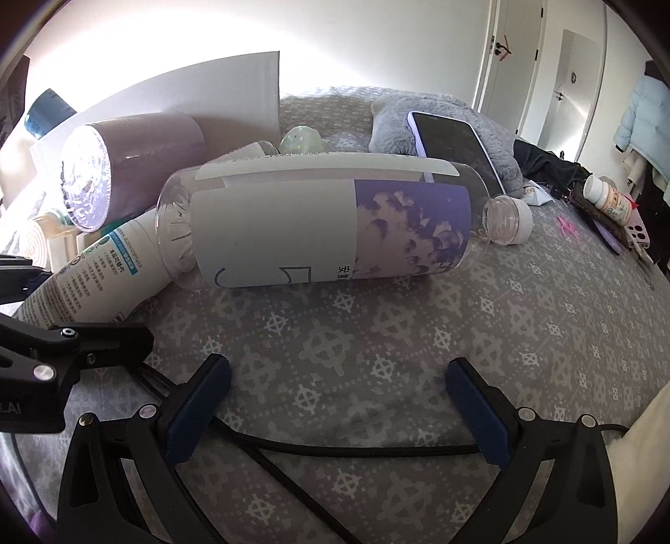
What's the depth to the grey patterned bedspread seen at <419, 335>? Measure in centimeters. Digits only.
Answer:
12.4
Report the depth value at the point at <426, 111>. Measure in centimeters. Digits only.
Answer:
25.7
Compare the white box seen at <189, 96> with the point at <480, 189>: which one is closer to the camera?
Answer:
point at <480, 189>
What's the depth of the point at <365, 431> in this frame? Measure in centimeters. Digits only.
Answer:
9.3
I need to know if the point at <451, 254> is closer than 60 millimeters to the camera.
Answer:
no
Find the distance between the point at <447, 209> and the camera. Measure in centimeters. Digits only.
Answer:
10.0
